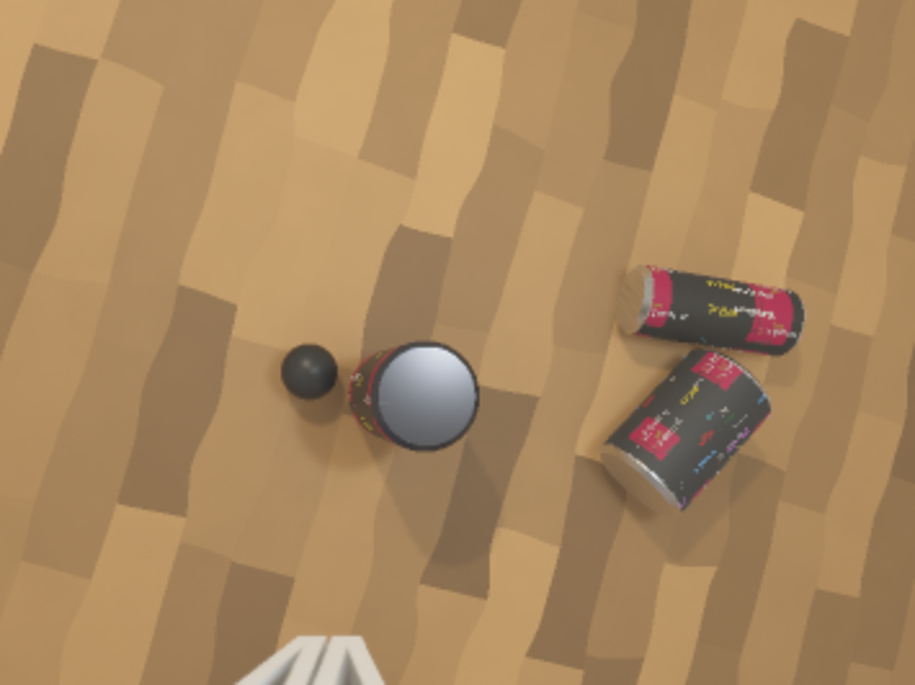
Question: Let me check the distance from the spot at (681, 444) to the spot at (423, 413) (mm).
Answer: 202

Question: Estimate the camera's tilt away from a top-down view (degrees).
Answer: 15

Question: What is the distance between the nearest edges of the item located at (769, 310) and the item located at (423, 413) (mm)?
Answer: 148

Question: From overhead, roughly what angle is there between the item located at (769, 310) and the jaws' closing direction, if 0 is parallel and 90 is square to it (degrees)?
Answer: 8

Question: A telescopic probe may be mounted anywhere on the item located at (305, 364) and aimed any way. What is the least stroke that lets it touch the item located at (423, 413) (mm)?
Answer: 11

